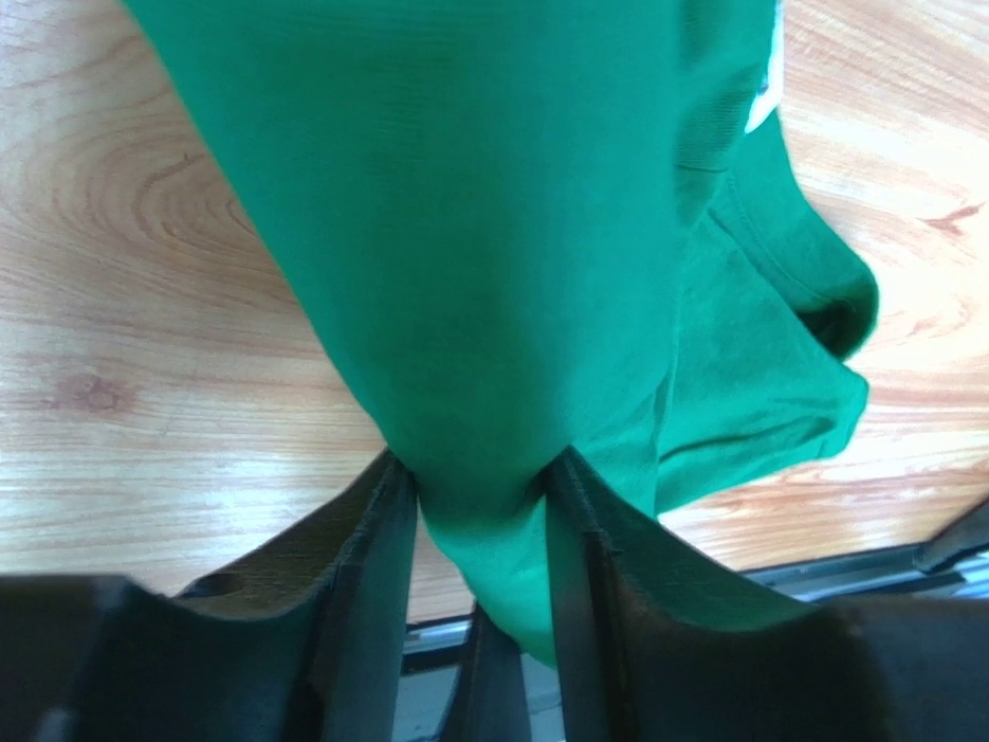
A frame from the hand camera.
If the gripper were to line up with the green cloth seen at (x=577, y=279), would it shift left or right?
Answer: right
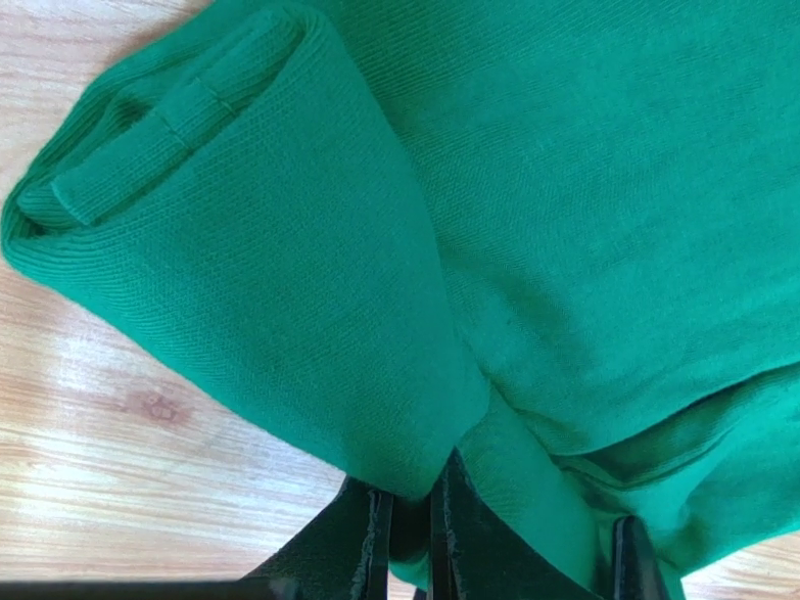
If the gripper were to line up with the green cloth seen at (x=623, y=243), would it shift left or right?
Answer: right
